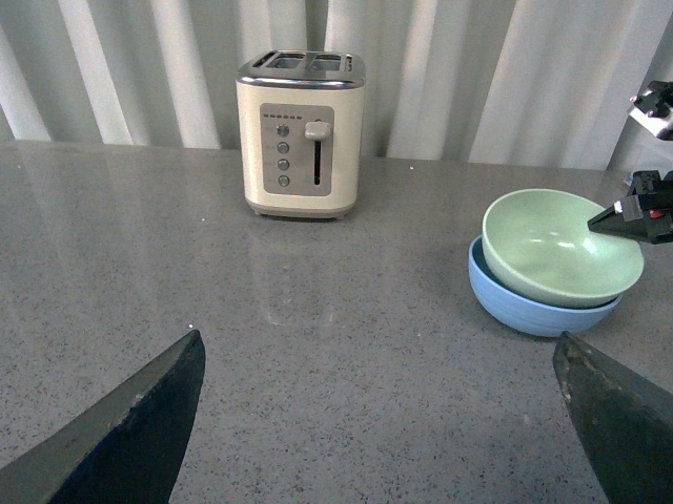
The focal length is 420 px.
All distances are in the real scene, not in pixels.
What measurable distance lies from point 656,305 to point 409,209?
0.308 m

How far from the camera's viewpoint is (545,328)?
349mm

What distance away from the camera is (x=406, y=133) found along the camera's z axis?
75.2cm

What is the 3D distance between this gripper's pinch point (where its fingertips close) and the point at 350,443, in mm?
213

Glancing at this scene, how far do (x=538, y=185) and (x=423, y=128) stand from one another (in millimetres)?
219

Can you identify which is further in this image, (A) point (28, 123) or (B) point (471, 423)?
(A) point (28, 123)

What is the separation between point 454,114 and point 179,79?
1.596ft

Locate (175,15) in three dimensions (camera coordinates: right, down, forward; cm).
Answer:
(-25.6, -38.7, 66.1)

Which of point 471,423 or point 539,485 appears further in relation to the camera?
point 471,423

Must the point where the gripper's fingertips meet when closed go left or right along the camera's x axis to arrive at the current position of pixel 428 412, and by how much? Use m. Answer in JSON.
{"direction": "right", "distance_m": 0.060}

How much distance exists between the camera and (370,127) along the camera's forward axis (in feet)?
2.527

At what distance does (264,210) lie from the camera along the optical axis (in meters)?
0.540

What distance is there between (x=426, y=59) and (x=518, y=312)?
49.3 centimetres

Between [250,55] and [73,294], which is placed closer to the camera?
[73,294]

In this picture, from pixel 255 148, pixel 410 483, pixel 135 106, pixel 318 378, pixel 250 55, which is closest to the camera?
pixel 410 483

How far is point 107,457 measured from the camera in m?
0.064

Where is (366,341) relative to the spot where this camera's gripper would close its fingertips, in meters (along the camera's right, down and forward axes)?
(0.018, 0.053, 0.269)

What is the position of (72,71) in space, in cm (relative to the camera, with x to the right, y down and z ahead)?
(-46.9, -33.1, 73.7)

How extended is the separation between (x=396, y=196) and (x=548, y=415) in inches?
15.45

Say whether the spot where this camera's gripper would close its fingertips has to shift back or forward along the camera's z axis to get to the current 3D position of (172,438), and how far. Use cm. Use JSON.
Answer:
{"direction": "back", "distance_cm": 1.8}

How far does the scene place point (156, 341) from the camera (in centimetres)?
36.1

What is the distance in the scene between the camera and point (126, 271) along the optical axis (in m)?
0.448

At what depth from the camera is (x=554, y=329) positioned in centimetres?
34.6

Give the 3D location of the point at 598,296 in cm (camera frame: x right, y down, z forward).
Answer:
(20.7, 3.0, 32.8)

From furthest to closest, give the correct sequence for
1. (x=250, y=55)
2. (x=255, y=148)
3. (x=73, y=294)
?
1. (x=250, y=55)
2. (x=255, y=148)
3. (x=73, y=294)

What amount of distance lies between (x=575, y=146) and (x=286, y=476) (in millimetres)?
755

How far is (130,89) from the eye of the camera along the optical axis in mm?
742
